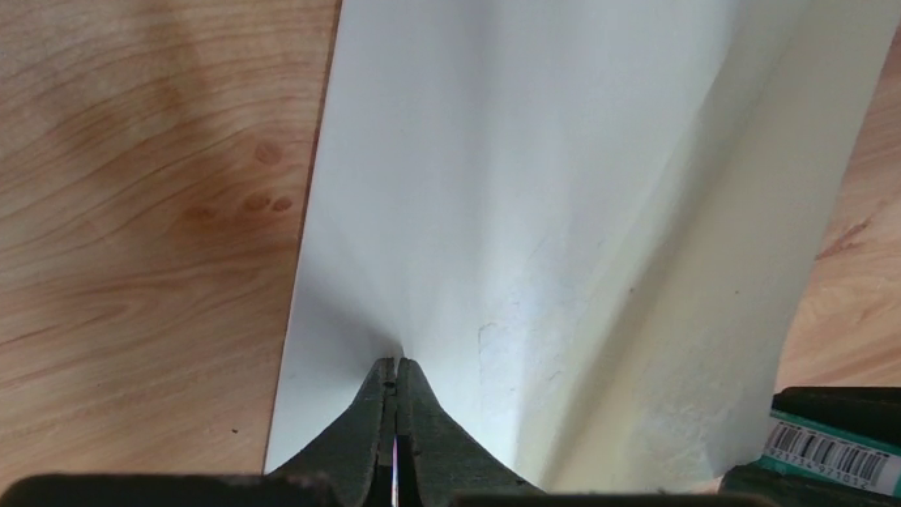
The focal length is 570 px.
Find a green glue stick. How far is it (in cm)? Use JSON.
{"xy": [811, 450], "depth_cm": 12.3}
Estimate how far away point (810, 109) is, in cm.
15.4
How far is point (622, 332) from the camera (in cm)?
18.1
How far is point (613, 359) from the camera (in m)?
0.188
